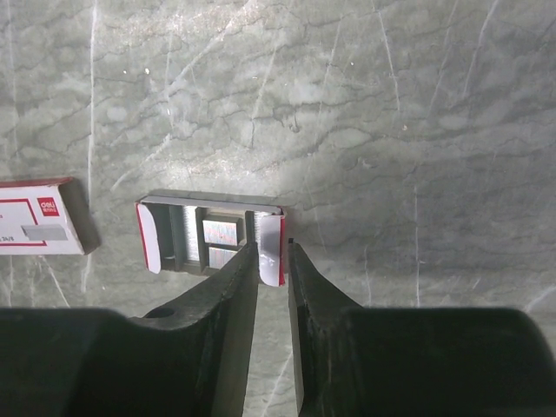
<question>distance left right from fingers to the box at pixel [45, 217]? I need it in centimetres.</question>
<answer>11.5 cm left</answer>
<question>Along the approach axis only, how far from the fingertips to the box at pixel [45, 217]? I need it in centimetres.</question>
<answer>2.3 cm</answer>
